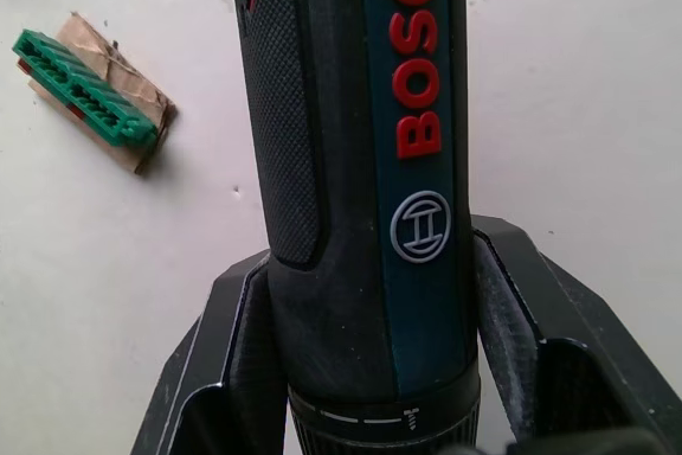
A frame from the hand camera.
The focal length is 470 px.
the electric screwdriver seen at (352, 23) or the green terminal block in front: electric screwdriver
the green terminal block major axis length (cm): 5
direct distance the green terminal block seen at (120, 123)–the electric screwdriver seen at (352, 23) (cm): 10
